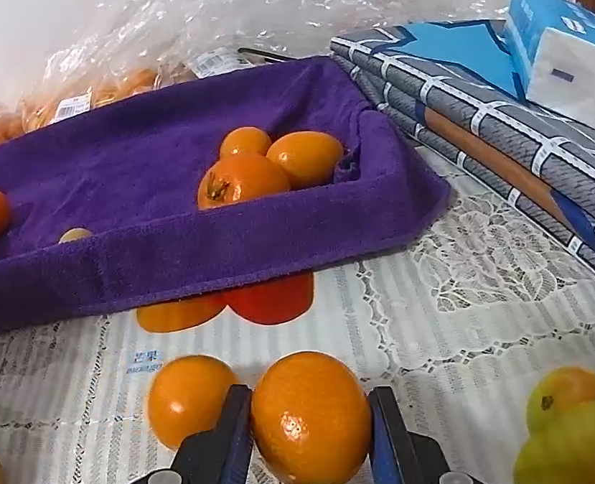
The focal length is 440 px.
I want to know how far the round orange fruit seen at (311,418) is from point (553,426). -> 3.4 inches
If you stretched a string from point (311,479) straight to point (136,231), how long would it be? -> 5.1 inches
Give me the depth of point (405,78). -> 9.9 inches
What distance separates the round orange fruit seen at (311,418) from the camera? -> 3.8 inches
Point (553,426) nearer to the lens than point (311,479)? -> no
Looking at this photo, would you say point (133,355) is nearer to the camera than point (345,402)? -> no
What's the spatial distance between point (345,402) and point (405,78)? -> 8.4 inches
